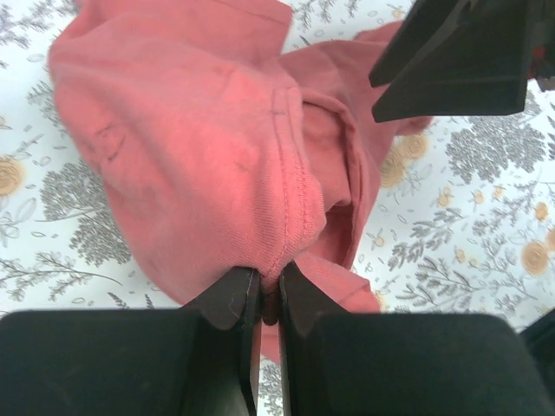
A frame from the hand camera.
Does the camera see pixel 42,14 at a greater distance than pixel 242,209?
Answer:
yes
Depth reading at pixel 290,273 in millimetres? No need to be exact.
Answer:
107 millimetres
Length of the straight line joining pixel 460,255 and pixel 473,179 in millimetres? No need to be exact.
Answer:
84 millimetres
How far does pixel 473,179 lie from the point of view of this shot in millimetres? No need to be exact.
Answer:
370 millimetres
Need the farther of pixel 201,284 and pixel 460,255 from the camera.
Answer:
pixel 460,255
